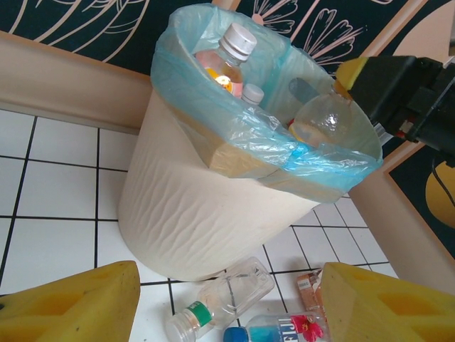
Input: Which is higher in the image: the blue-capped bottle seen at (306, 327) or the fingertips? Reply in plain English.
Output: In the image, the fingertips appear higher than the blue-capped bottle seen at (306, 327).
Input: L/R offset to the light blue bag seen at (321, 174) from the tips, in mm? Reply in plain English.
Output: The lateral shift required before the jaws line up with the light blue bag seen at (321, 174) is 74 millimetres to the right.
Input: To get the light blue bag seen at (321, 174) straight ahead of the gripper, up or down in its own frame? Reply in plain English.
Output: For pointing at the light blue bag seen at (321, 174), the required vertical shift in the gripper's frame is down.
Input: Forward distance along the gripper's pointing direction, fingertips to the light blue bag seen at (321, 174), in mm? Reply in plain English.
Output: The along-axis distance from the fingertips to the light blue bag seen at (321, 174) works out to 131 millimetres.
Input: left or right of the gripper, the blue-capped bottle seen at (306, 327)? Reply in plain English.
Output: With respect to the fingers, the blue-capped bottle seen at (306, 327) is located on the right.
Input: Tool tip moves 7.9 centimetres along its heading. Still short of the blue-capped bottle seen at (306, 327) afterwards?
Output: yes
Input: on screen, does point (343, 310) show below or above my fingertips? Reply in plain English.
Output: Point (343, 310) appears below the fingertips in the image.
